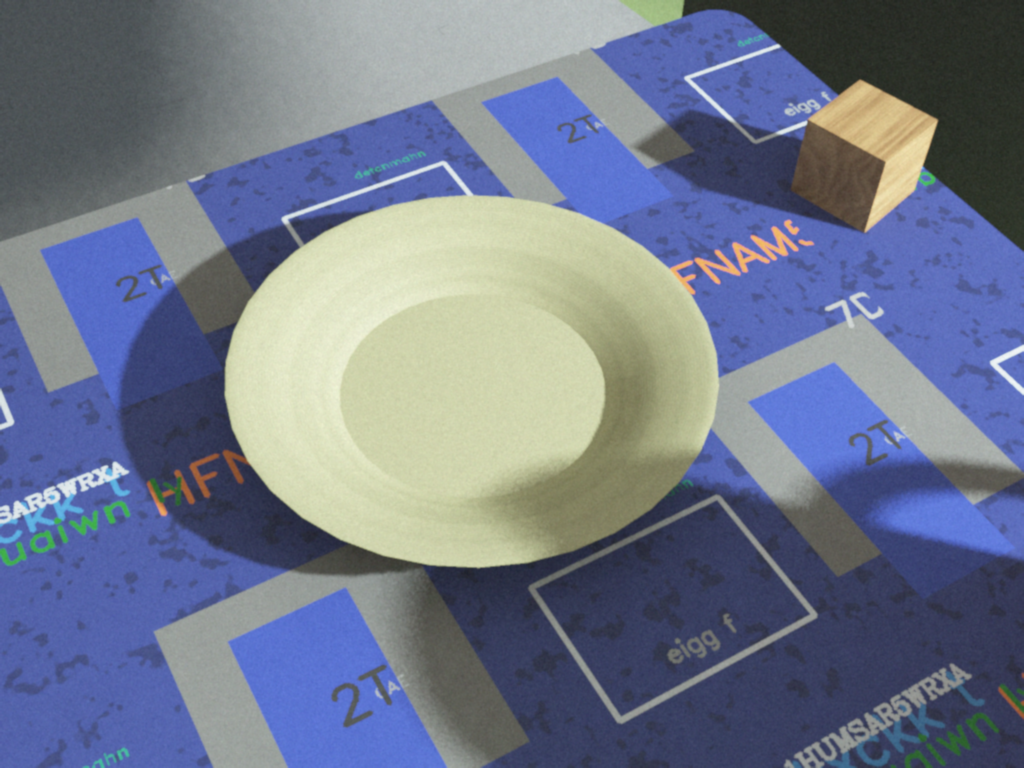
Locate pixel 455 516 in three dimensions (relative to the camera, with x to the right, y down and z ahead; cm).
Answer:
(-1.5, 3.6, 34.4)

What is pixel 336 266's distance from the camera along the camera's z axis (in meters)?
0.399

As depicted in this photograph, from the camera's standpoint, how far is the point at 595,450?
36.5 centimetres

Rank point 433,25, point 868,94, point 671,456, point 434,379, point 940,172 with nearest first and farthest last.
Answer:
point 671,456, point 434,379, point 868,94, point 433,25, point 940,172

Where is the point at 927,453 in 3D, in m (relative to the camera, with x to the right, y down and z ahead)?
(0.121, 0.020, 0.373)

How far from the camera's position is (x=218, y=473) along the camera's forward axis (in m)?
0.364

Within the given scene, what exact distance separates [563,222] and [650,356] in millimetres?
58

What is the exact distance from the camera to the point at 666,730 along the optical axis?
0.316 meters

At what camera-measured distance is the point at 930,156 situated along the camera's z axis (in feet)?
2.868

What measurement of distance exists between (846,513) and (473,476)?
0.105 m

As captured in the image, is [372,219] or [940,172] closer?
[372,219]

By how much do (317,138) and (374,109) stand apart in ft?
0.086

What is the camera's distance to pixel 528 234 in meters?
0.410

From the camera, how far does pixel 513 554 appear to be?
32.7cm

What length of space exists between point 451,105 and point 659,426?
0.175 metres

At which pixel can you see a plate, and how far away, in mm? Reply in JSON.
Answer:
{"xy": [471, 381], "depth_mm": 383}

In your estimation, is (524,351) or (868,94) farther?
(868,94)

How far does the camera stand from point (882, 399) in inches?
15.22
